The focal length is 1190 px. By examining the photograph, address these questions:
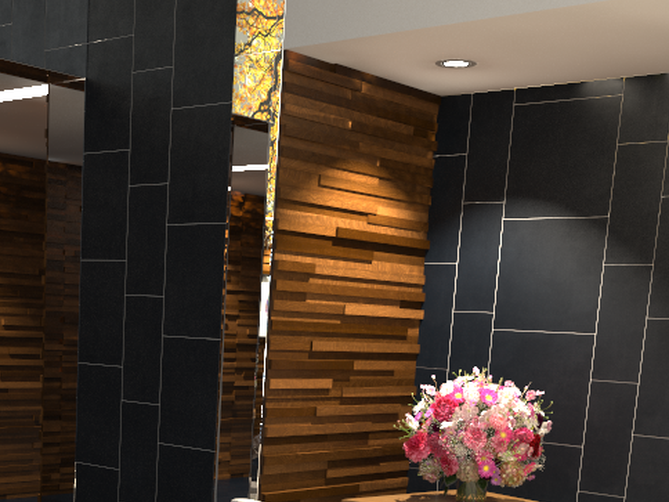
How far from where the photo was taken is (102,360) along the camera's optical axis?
652 cm

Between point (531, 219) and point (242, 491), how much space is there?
205 cm

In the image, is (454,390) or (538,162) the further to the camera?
(538,162)

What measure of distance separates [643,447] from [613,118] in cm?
159

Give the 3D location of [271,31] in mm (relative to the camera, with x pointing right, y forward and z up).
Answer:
(-305, 5952, 974)

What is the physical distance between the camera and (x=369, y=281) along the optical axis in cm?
646

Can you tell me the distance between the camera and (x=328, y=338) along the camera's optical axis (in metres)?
6.19

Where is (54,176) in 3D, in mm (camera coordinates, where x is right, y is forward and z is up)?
(-1557, 6844, 413)

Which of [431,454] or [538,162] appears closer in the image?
[431,454]

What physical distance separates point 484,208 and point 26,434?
16.4ft

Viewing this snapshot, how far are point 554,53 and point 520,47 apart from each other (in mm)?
187

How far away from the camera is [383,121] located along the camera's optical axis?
21.4ft

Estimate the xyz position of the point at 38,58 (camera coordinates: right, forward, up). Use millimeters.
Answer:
(-1530, 6463, 964)

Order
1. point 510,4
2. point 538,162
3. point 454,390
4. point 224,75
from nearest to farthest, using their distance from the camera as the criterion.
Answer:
point 510,4 → point 454,390 → point 224,75 → point 538,162

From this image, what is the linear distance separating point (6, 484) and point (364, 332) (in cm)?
465

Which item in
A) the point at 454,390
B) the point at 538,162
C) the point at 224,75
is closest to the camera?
the point at 454,390

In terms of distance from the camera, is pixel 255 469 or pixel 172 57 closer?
pixel 255 469

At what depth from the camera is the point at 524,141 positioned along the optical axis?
6.58 meters

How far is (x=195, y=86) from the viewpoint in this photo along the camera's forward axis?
6.23 metres

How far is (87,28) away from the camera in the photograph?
6742mm

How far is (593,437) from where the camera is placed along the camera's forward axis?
616cm

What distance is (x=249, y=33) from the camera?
604 centimetres

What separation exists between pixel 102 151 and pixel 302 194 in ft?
4.17
